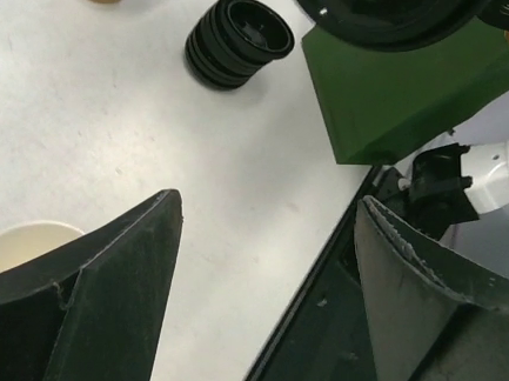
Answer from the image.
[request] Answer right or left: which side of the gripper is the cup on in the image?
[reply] Left.
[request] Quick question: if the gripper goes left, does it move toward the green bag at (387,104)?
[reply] No.
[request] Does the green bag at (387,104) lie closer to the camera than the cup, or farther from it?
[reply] Farther.
